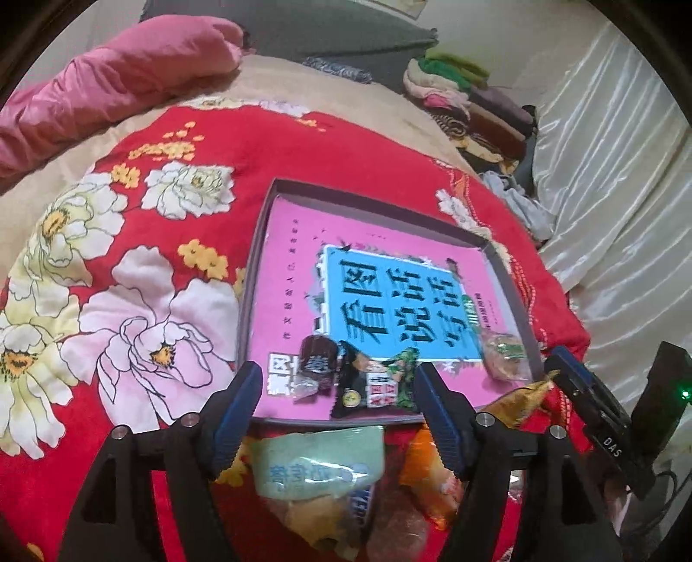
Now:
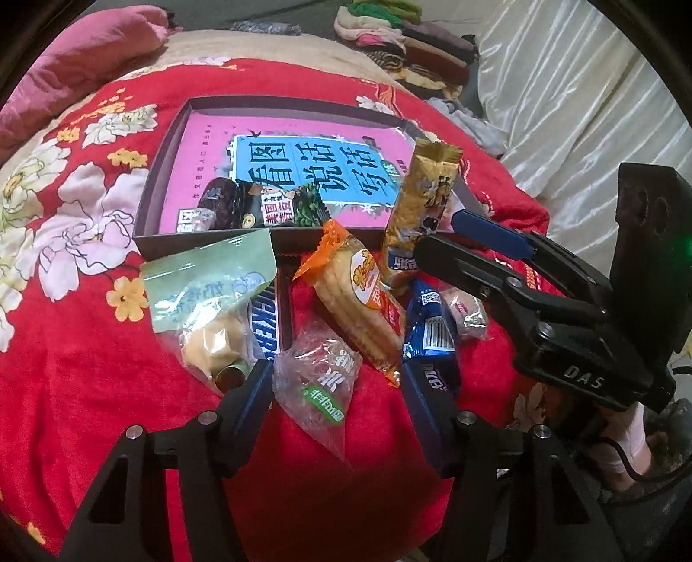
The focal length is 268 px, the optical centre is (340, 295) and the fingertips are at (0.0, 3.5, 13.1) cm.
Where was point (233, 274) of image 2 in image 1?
[342, 462]
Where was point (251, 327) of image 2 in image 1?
[349, 501]
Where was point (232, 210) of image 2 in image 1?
[336, 383]
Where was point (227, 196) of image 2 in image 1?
[332, 368]
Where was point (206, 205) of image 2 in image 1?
[311, 376]
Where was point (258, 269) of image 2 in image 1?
[366, 461]
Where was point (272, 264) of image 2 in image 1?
[379, 460]
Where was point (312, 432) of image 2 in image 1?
out of view
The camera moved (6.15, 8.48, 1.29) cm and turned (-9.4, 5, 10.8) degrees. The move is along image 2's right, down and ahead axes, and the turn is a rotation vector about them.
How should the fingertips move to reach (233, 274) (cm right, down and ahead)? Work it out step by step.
Same point in image 1: (342, 462)
Lens distortion: too large to triangulate
Depth by eye: about 13.2 cm
Right of the camera: about -5.6 cm
Down from the camera: about -1.1 cm
From the fingertips = (right, down, depth) - fingertips = (-5.6, -1.1, 13.2) - (0.0, 3.5, 13.1) = (-5.6, -4.6, 0.1) cm
Is that point where the fingertips would close? no
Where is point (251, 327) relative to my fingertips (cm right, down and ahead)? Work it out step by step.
Same point in image 1: (349, 501)
Lens distortion: too large to triangulate
Depth by eye: about 13.5 cm
Right of the camera: about -4.7 cm
Down from the camera: about 1.6 cm
From the fingertips = (right, down, depth) - fingertips = (-4.7, 1.6, 13.5) - (0.0, 3.5, 13.1) = (-4.7, -1.9, 0.4) cm
Is that point where the fingertips would close? maybe
